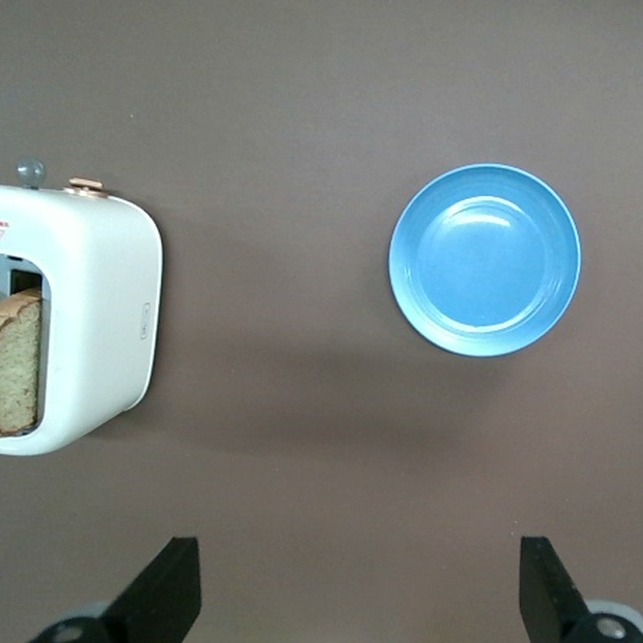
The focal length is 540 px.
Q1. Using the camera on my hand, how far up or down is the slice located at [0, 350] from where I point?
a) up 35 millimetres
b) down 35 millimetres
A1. a)

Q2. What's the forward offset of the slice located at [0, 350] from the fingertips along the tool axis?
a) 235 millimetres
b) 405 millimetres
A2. a)

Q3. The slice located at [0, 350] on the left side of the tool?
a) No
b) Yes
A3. b)

